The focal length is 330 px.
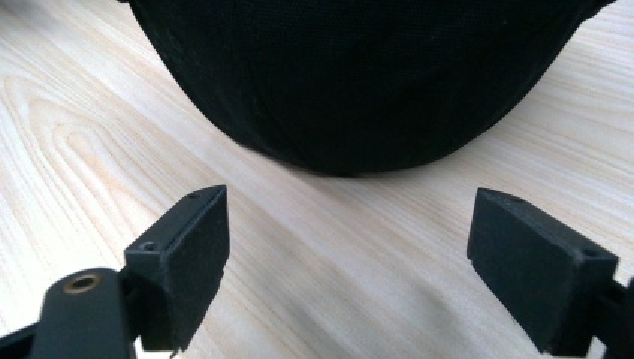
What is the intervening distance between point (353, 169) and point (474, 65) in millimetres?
60

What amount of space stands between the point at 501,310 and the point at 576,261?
5.8cm

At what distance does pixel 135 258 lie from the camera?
2.40 inches

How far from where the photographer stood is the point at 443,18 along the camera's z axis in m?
0.08

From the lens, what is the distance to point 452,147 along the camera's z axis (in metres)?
0.13

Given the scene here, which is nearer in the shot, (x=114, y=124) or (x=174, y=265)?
(x=174, y=265)

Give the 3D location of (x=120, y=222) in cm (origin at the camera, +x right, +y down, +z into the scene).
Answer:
(-8.7, 1.9, 14.4)

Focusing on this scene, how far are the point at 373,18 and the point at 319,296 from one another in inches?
3.59

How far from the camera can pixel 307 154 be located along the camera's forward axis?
0.422 ft

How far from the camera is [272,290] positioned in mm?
120

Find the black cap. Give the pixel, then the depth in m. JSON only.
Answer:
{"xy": [352, 74], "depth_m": 0.092}

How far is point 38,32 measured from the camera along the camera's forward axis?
25.9 cm

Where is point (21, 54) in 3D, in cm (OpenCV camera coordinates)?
(-21.8, -9.2, 24.0)

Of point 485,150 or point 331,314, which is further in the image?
point 485,150

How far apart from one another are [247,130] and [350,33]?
0.209 ft

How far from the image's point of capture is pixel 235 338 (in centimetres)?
11.1

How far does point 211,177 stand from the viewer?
6.07 inches

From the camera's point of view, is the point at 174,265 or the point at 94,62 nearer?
the point at 174,265
